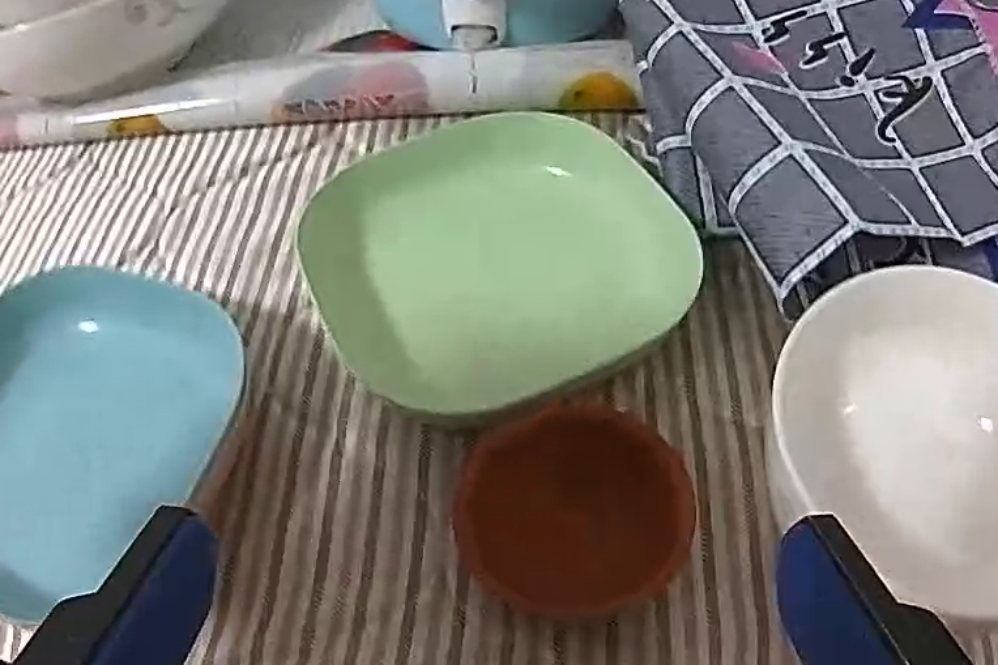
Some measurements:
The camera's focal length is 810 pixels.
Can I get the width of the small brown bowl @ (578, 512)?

Approx. 2.9 inches.

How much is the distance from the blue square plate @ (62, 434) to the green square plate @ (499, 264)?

Approx. 7.5 inches.

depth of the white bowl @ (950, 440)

Approx. 9.3 inches.

